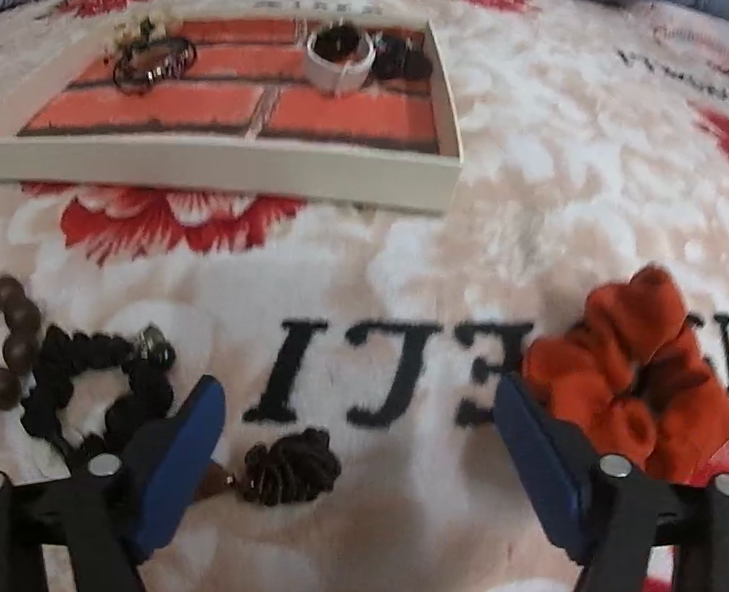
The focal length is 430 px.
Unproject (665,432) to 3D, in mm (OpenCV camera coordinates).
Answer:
(104, 50, 119)

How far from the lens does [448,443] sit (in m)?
0.148

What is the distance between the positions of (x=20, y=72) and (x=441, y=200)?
1.586 feet

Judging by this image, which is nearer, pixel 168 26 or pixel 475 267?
pixel 475 267

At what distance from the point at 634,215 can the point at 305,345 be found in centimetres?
21.0

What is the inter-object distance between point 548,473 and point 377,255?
14.0 cm

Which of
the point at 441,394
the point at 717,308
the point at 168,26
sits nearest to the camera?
the point at 441,394

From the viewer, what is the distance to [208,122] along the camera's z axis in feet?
0.854

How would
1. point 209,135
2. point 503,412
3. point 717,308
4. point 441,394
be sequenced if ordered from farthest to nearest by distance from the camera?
point 209,135
point 717,308
point 441,394
point 503,412

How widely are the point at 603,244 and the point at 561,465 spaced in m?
0.173

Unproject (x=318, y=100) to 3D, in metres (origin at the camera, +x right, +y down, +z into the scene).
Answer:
(-0.032, -0.139, 0.286)

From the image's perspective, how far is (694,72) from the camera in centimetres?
47.3

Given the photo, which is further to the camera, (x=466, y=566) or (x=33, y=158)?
(x=33, y=158)

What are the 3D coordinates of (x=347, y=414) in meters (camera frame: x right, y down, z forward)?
(-0.006, 0.043, 0.154)

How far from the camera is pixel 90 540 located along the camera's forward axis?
0.171ft

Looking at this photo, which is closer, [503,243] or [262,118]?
[503,243]

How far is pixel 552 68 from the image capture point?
1.147 feet

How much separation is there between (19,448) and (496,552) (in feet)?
0.588

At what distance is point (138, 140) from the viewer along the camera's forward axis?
19.2cm

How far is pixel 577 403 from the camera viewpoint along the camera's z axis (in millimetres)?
127

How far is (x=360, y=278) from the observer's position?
19.5 cm

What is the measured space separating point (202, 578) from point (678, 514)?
0.129 metres

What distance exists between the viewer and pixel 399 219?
0.725 ft
